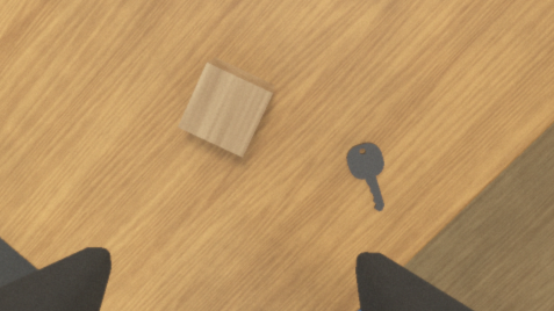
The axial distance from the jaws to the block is 19.0 cm.
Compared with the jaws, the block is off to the left.
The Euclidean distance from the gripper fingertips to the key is 24.1 cm.
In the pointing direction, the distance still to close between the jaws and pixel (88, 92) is 23.3 cm.
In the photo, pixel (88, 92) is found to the left of the gripper.
